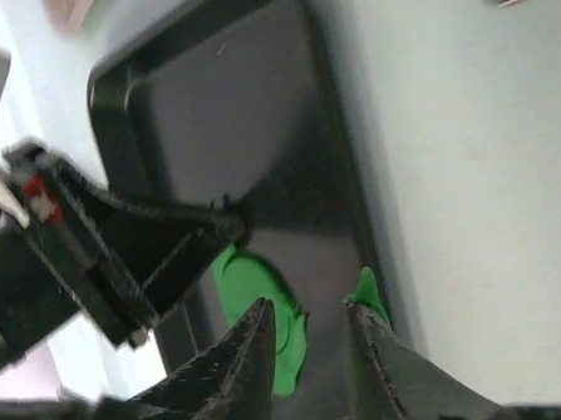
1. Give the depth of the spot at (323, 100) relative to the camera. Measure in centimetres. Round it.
Around 24 cm.
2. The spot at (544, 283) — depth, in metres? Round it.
Estimated at 0.20 m.
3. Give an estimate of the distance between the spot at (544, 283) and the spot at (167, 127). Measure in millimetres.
262 mm or so.
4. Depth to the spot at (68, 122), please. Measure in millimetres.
Its depth is about 502 mm.
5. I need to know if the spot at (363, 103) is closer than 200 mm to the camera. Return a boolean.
False
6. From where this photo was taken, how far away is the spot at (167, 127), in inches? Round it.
15 in, roughly.
